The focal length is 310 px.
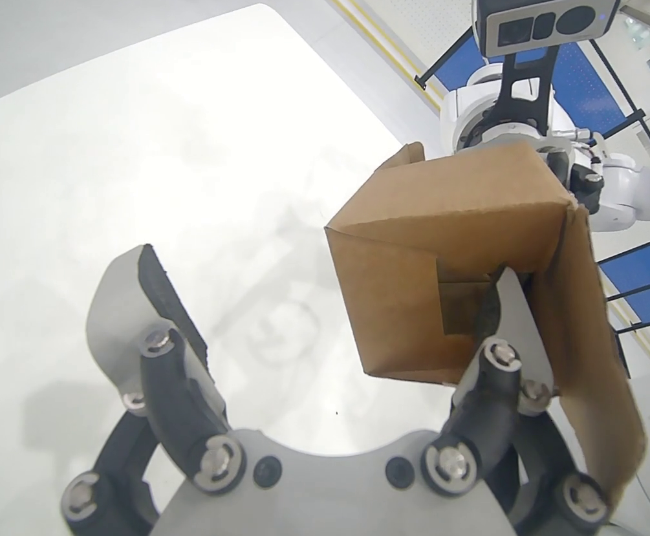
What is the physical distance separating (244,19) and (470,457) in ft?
2.089

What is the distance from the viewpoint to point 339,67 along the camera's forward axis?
1.942m

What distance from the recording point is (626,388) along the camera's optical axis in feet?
0.230

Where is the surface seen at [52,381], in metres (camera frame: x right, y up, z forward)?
(-0.176, -0.074, 0.199)

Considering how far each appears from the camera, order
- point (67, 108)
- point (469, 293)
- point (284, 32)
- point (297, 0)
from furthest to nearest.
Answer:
point (297, 0), point (284, 32), point (67, 108), point (469, 293)

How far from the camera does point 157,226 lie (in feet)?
0.920

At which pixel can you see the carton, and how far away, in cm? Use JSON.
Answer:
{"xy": [446, 244], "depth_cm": 10.9}

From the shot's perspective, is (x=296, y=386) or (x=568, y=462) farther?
(x=296, y=386)

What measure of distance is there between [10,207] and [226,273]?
167 mm

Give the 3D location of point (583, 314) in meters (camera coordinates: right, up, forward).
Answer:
(0.075, -0.014, 0.085)

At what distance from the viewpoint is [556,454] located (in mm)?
72

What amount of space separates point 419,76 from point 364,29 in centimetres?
61.6

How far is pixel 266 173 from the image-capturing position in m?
0.387

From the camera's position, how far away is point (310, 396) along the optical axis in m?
0.309

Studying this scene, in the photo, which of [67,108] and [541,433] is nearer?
[541,433]

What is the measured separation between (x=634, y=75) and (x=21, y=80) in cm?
495.3

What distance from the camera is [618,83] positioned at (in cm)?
211.5

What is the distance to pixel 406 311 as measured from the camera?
0.425 feet
